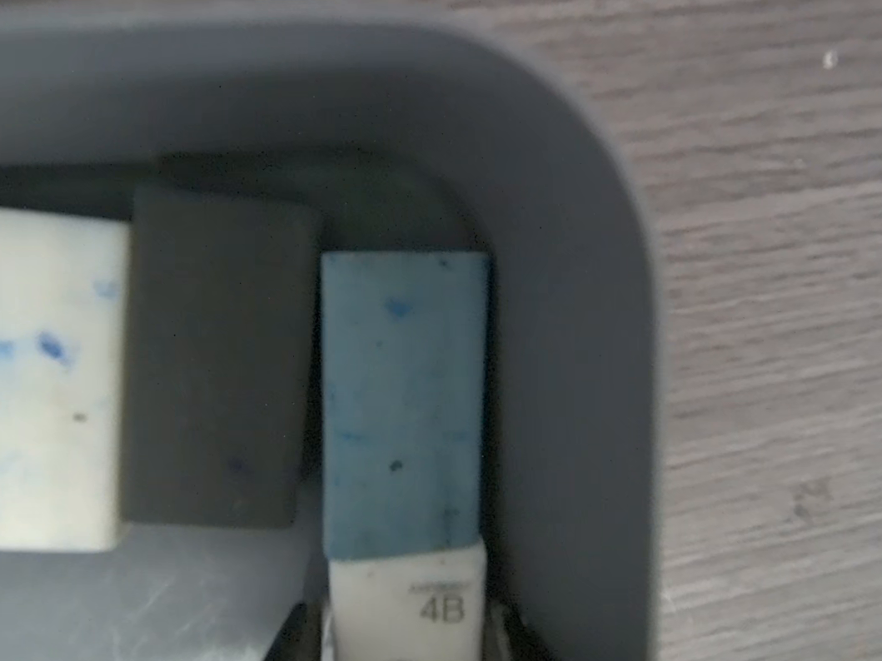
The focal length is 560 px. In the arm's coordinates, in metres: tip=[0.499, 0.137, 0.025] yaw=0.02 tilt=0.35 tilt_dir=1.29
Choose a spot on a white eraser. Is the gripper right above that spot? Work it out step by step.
White eraser: pixel (408, 636)
Where the gripper would land: (422, 625)
Gap right in the picture ≈ -0.003 m
Gap up in the picture ≈ 0.003 m
Picture right, in the arm's axes = (cos(yaw), sin(yaw)) = (cos(0.02), sin(0.02)) = (1.000, 0.020)
Picture up, in the arm's axes = (-sin(yaw), cos(yaw)) = (-0.020, 1.000)
Move = gap right × picture right + gap up × picture up = -0.003 × (1.000, 0.020) + 0.003 × (-0.020, 1.000) = (-0.003, 0.003) m
Target = tip + move = (0.499, 0.137) + (-0.003, 0.003) = (0.496, 0.140) m
Length of the move = √((-0.003)² + 0.003²) = 0.004 m
Lined up (within 0.02 m)? 0.004 < 0.02, so yes
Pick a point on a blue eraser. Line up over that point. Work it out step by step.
Blue eraser: pixel (403, 401)
Where the gripper would land: (422, 625)
Gap right in the picture ≈ -0.003 m
Gap up in the picture ≈ 0.037 m
Picture right, in the arm's axes = (cos(yaw), sin(yaw)) = (cos(0.02), sin(0.02)) = (1.000, 0.020)
Picture up, in the arm's axes = (-sin(yaw), cos(yaw)) = (-0.020, 1.000)
Move = gap right × picture right + gap up × picture up = -0.003 × (1.000, 0.020) + 0.037 × (-0.020, 1.000) = (-0.004, 0.037) m
Target = tip + move = (0.499, 0.137) + (-0.004, 0.037) = (0.495, 0.174) m
Length of the move = √((-0.004)² + 0.037²) = 0.037 m
Lined up to begin with (within 0.02 m)? 0.037 ≥ 0.02, so no
